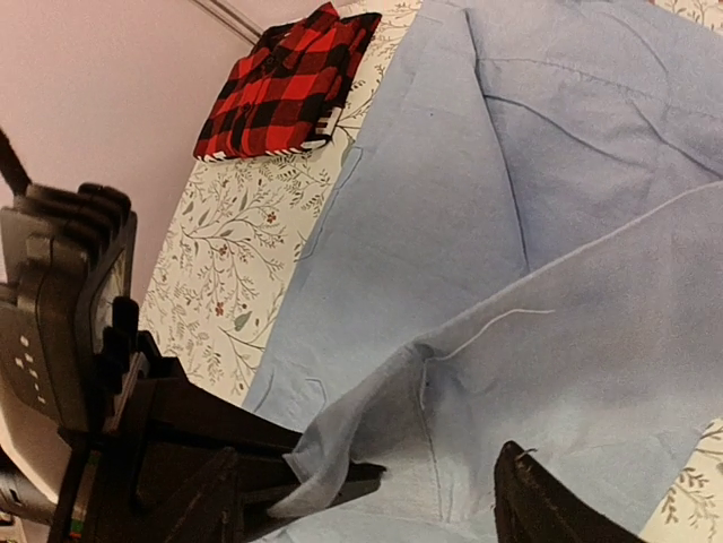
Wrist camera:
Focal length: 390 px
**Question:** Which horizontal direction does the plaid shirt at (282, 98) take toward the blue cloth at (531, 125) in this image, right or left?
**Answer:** right

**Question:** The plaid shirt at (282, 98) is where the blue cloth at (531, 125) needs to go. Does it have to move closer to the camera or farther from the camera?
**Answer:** farther

